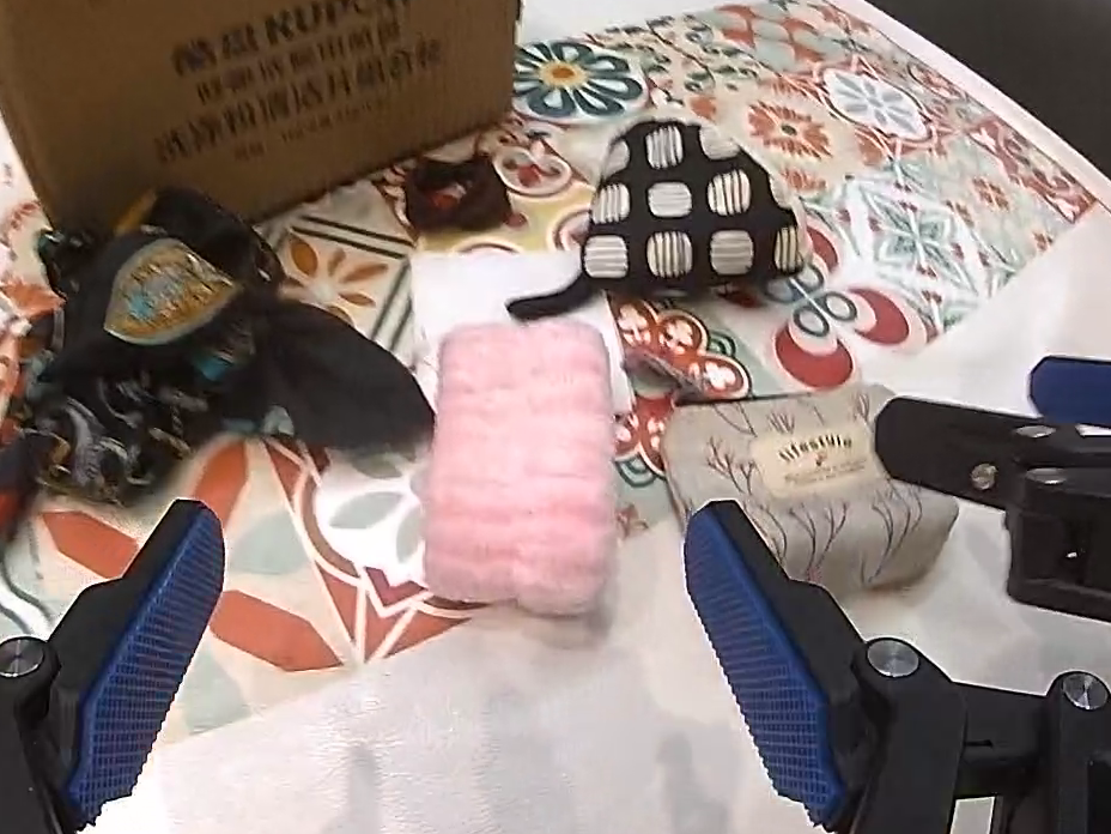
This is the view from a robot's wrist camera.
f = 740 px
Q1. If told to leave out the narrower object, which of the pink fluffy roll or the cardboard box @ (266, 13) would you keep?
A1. the cardboard box

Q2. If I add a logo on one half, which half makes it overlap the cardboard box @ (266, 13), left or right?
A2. left

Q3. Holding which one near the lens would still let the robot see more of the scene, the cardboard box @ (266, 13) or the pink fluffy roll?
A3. the pink fluffy roll

